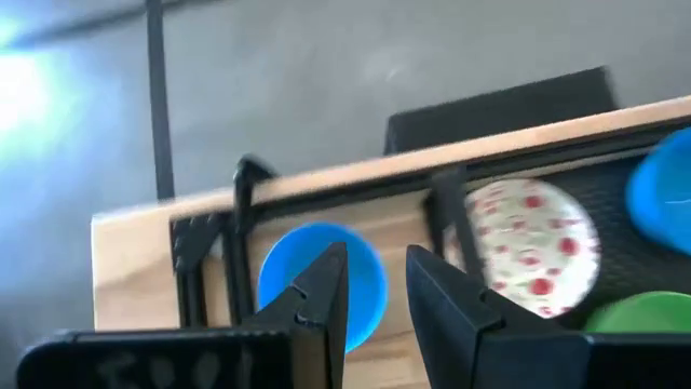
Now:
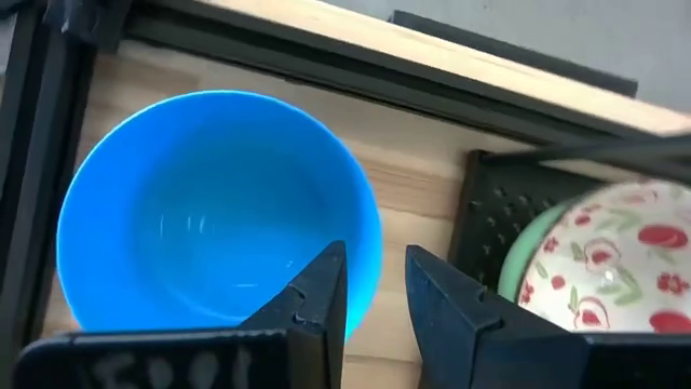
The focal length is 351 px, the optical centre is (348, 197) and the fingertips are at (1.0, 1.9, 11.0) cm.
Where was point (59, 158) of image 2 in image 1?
[246, 284]
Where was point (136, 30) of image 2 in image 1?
[258, 218]
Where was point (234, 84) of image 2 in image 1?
[306, 221]
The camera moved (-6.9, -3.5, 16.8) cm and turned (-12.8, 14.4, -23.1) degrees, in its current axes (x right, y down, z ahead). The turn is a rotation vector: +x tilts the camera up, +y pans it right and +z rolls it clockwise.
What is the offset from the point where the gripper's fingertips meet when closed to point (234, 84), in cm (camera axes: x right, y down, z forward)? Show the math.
Same point in image 1: (306, 221)
Lens distortion: small
Corrected for the turn = (306, 221) rotated by (12.8, -14.4, 23.1) degrees = (222, 104)
Disparity in y = 104 - 84 = 20 px
Pixels from centre = 104 - 197 = -93 px
Depth = (focal length * move down - pixels from centre * move ahead) / disparity = (351 * (-3.5) - (-93) * 16.8) / 20 = (-1228.5 - (-1562.4)) / 20 = 333.9 / 20 = 16.7 cm
Right of the camera = (x - centre x) * depth / focal length = (234 - 348) * 16.7 / 351 = -5.4 cm
Down from the camera = (y - centre y) * depth / focal length = (84 - 197) * 16.7 / 351 = -5.4 cm
Offset = (right, down, depth) - fingertips = (-5.4, -5.4, 16.7) - (1.0, 1.9, 11.0) = (-6.4, -7.3, 5.7) cm
If I closed now, would that point be between the fingertips? no
